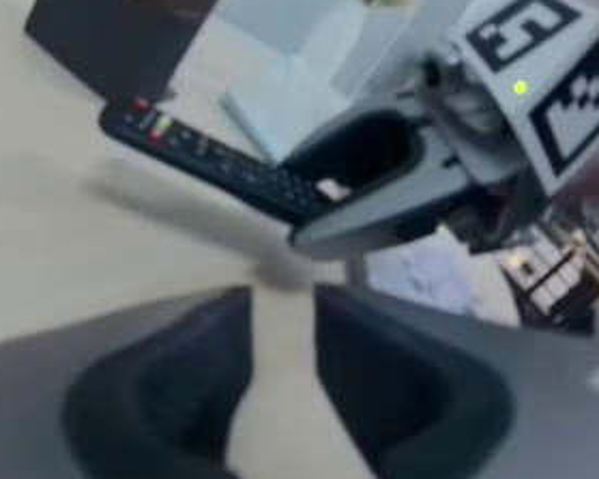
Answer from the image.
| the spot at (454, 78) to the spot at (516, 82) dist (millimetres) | 49 |
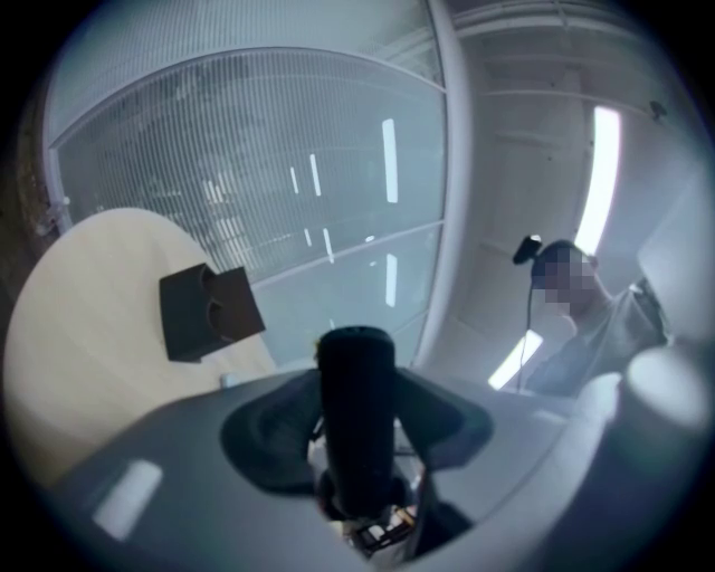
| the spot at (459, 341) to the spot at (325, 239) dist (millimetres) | 3128 |
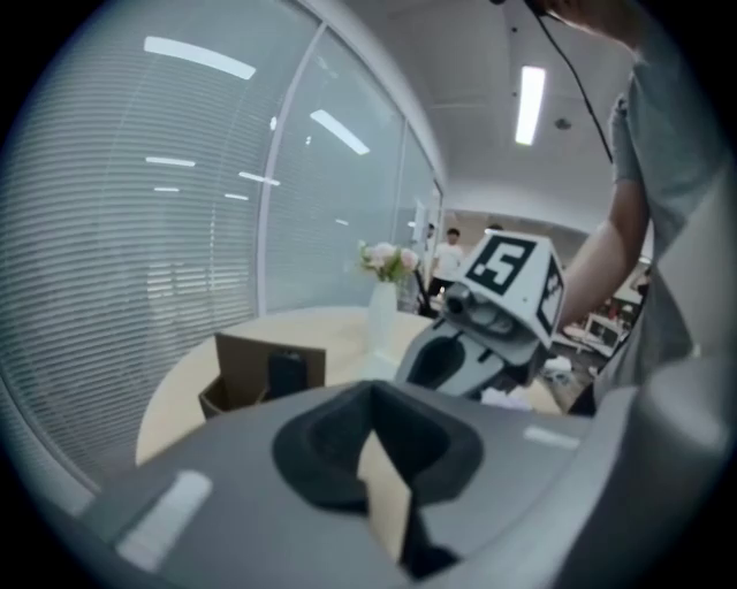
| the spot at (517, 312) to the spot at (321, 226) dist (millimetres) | 852 |
